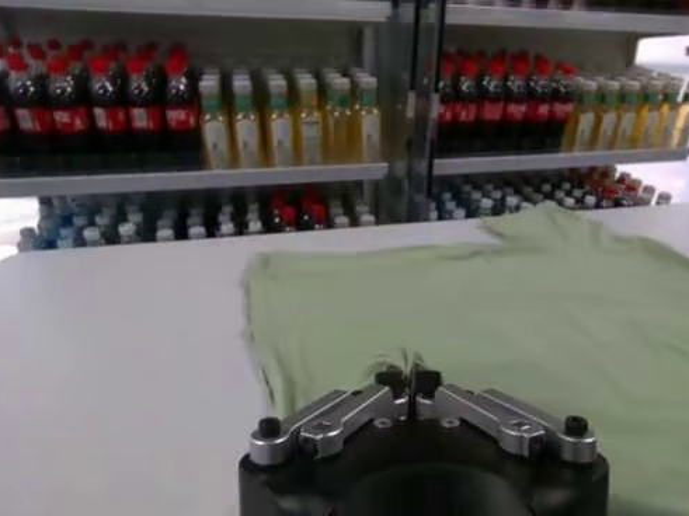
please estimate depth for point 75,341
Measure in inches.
17.0
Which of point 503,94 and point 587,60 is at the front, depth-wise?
point 503,94
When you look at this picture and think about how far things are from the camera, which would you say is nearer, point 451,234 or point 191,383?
point 191,383
